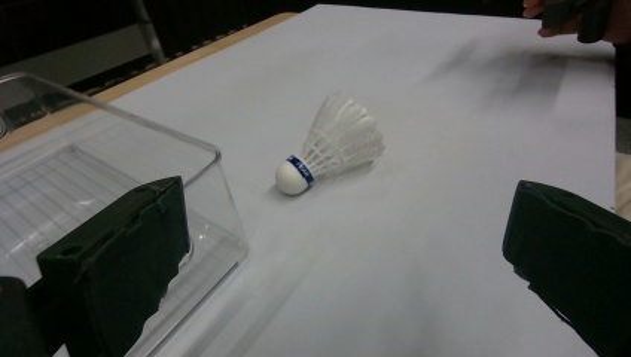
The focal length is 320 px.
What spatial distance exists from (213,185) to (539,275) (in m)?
0.135

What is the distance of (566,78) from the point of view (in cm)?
35.3

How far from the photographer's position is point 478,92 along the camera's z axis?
0.346 metres

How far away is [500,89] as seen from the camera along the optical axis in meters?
0.348

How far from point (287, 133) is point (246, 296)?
169 millimetres

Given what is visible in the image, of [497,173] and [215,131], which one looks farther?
[215,131]

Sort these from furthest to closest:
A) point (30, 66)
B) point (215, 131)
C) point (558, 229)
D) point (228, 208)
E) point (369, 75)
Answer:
point (30, 66) > point (369, 75) > point (215, 131) > point (228, 208) > point (558, 229)

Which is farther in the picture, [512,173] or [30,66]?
[30,66]

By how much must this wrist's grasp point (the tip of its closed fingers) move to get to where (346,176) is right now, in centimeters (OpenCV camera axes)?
(1.5, -1.0, 14.5)

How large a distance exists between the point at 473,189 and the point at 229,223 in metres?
0.175

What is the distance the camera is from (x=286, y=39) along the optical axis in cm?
50.8

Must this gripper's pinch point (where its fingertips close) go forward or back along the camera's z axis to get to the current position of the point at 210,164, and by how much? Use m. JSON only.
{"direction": "forward", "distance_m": 0.038}

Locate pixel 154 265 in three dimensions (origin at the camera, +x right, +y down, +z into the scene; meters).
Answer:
(-0.037, 0.020, 0.074)

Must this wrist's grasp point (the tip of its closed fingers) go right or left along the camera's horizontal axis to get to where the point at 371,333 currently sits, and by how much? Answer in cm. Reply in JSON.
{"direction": "right", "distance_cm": 1.9}

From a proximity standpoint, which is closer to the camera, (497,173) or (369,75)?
(497,173)

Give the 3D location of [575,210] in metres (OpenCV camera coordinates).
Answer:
(0.055, 0.007, 0.068)

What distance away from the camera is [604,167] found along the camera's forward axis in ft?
0.806

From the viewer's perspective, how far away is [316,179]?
0.845 feet

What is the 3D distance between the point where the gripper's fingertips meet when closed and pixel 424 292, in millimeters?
101

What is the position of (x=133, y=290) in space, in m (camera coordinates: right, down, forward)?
(-0.038, 0.023, 0.067)

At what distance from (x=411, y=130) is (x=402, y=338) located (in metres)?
0.193

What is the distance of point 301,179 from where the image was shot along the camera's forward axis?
0.234 meters

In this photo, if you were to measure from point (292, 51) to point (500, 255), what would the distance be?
388mm

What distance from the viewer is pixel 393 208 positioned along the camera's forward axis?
0.229 meters

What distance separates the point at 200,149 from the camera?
0.550ft

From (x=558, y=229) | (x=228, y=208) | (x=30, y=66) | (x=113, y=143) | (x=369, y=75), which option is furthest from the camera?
(x=30, y=66)

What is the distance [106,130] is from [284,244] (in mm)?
156
